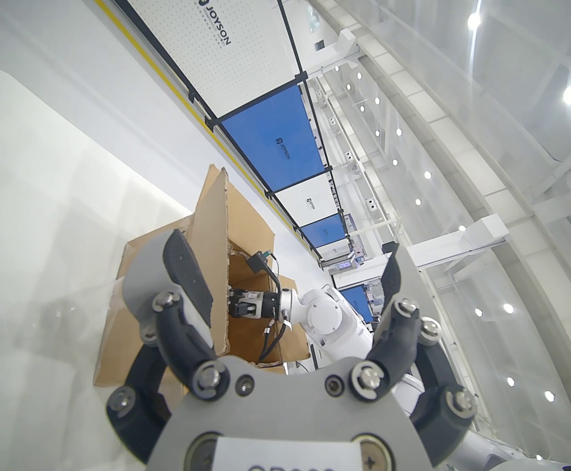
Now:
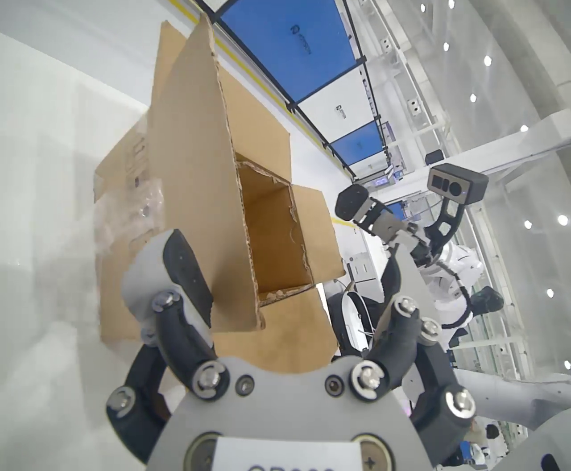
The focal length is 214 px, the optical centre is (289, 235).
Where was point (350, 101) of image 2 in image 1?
[319, 196]
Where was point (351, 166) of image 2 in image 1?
[318, 248]
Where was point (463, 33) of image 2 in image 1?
[408, 153]
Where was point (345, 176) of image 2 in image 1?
[312, 257]
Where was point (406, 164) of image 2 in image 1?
[366, 251]
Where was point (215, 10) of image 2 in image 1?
[218, 116]
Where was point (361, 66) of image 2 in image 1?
[328, 172]
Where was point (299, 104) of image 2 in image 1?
[276, 193]
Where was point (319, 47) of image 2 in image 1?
[296, 156]
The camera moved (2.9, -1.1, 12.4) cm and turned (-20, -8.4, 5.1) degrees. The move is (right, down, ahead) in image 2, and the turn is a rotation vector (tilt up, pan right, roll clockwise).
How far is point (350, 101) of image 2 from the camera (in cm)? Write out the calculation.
In image 1: (319, 196)
Lens distortion: small
Corrected for the turn = (319, 196) rotated by (20, 8.4, -5.1) degrees = (351, 102)
Shift in x = 351 - 350 = 1 px, too small to triangulate
Depth ≈ 301.1 cm
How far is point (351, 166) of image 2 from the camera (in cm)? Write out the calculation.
In image 1: (318, 248)
Lens distortion: small
Corrected for the turn = (318, 248) rotated by (20, 8.4, -5.1) degrees = (351, 166)
Shift in x = 351 - 351 = 0 px, too small to triangulate
Depth ≈ 478.2 cm
